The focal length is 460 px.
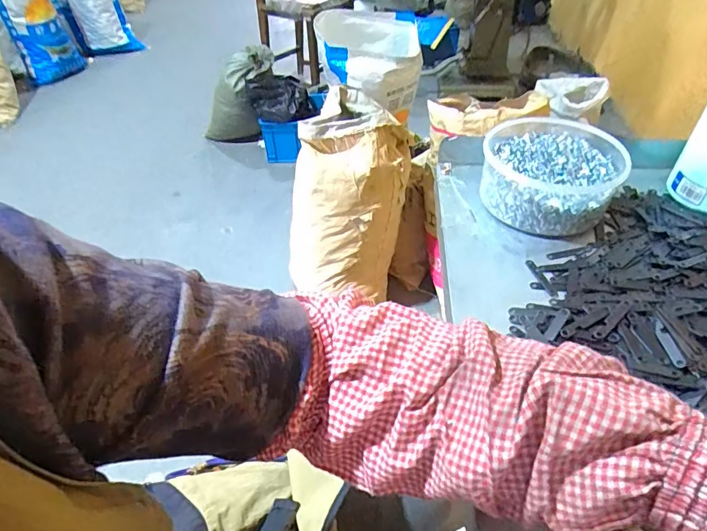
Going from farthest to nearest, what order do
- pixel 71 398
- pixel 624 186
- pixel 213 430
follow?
1. pixel 624 186
2. pixel 213 430
3. pixel 71 398

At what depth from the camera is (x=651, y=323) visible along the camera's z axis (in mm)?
379

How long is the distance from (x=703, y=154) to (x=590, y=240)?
15.0 cm

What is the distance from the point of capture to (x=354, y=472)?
0.288m

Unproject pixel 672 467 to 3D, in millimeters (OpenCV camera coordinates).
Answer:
(144, 91, 205)

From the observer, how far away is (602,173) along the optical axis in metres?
0.500

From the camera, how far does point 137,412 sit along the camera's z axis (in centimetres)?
20.6

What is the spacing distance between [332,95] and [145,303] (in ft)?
4.192

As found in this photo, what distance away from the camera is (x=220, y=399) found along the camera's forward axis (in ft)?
0.764

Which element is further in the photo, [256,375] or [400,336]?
[400,336]

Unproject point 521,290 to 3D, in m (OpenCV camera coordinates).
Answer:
(0.160, 0.024, 0.433)

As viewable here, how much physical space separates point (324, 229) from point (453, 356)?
1.022 m

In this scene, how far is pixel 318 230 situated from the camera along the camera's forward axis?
1268 mm

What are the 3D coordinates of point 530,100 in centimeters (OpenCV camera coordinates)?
(50.9, -47.4, 130.7)

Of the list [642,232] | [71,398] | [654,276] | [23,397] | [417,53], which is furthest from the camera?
[417,53]

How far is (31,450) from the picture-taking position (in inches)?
6.61

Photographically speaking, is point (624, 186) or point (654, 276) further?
point (624, 186)

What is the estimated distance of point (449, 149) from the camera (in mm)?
612

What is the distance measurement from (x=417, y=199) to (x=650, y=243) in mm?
1071

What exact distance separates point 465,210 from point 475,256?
0.270 feet

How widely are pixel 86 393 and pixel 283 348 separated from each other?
100 mm

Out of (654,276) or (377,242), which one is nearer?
(654,276)

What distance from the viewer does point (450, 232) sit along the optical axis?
1.656ft
